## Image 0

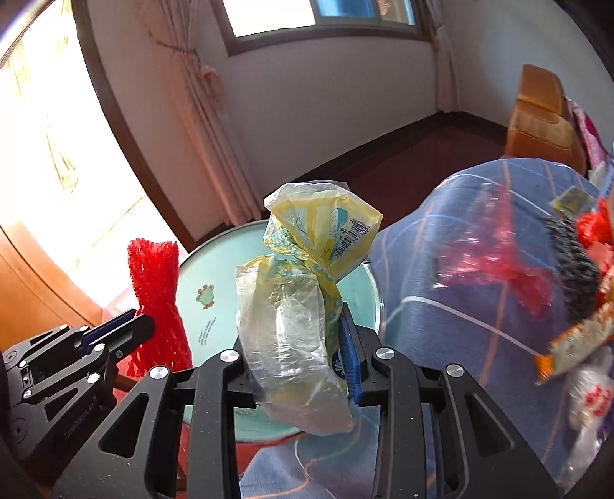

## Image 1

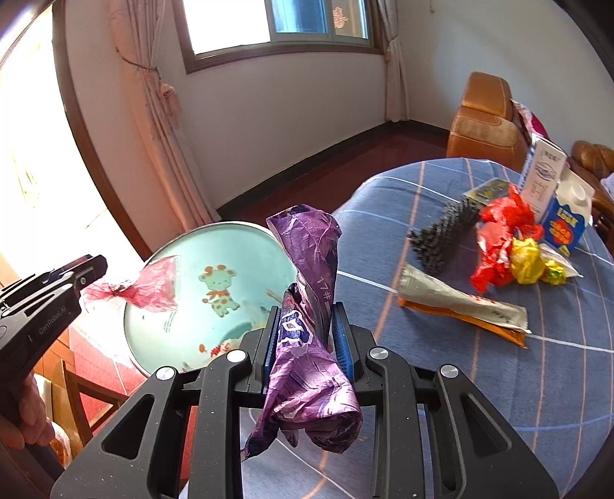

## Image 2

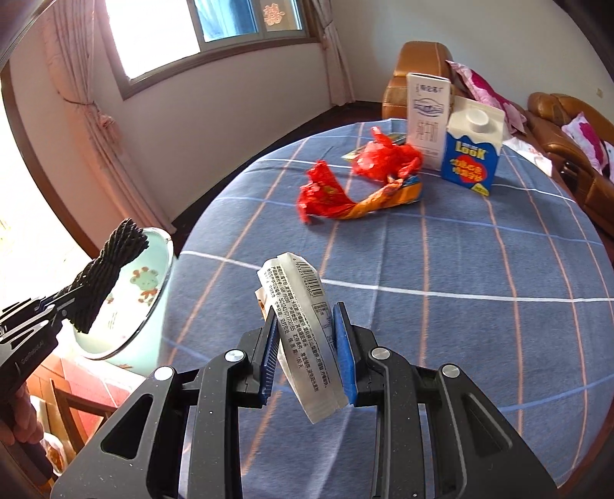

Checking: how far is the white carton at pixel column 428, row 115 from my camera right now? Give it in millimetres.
approx. 232 millimeters
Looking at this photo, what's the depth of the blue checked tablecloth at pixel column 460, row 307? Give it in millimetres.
approx. 155 millimeters
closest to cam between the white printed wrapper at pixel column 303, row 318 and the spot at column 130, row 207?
the white printed wrapper at pixel column 303, row 318
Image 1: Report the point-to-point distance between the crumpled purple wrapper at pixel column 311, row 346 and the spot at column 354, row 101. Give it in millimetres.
approx. 2077 millimeters
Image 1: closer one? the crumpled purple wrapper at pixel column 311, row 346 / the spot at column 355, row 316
the crumpled purple wrapper at pixel column 311, row 346
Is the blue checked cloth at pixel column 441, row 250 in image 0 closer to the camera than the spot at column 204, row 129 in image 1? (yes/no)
yes
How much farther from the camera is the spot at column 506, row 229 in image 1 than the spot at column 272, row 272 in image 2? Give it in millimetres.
38 millimeters
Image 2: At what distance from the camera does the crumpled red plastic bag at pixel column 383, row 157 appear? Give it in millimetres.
approx. 245 millimeters
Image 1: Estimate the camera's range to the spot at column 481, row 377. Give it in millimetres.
approx. 129 millimeters
